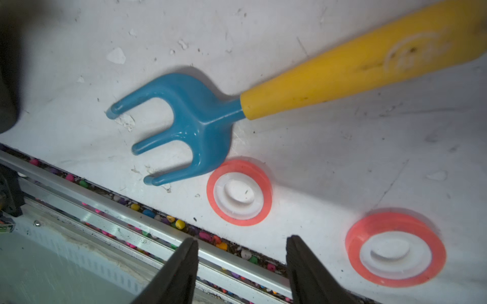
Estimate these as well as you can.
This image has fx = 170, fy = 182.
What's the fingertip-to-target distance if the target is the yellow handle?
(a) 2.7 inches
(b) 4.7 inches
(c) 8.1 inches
b
